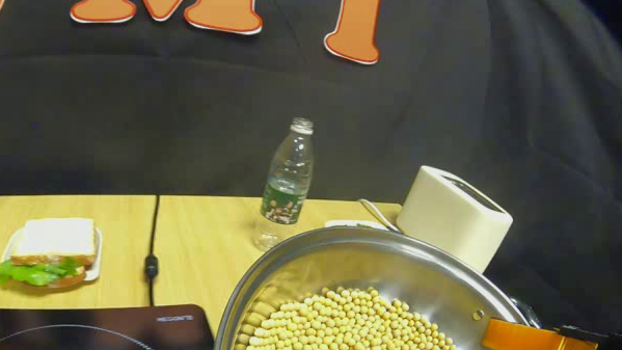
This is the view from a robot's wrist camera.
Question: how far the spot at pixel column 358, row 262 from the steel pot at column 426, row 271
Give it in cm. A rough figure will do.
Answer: About 6 centimetres.

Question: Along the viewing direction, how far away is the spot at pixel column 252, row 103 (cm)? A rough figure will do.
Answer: About 68 centimetres.

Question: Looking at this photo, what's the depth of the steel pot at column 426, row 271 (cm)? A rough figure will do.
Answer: About 26 centimetres.

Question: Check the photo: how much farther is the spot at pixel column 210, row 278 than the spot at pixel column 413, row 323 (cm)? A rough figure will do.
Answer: About 15 centimetres.

